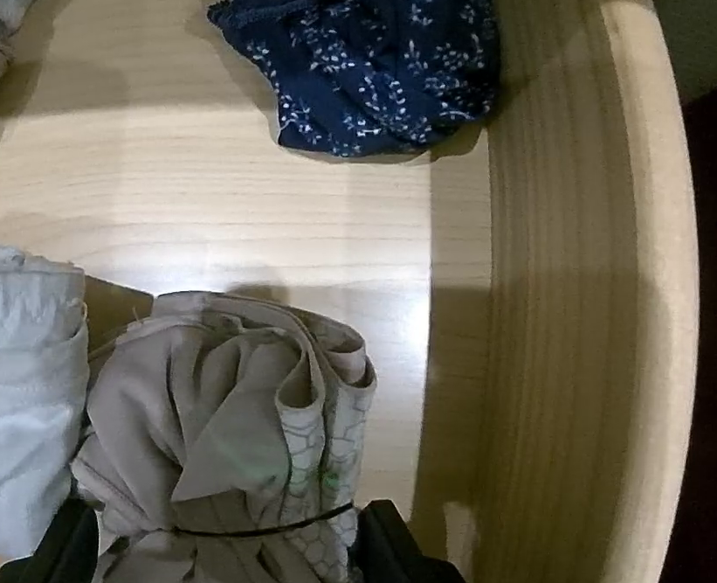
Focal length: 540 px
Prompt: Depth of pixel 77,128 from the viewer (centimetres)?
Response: It's about 26.9 centimetres away.

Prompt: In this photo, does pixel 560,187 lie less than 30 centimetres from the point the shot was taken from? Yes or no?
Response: yes

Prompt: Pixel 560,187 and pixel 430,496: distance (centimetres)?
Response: 16.7 centimetres

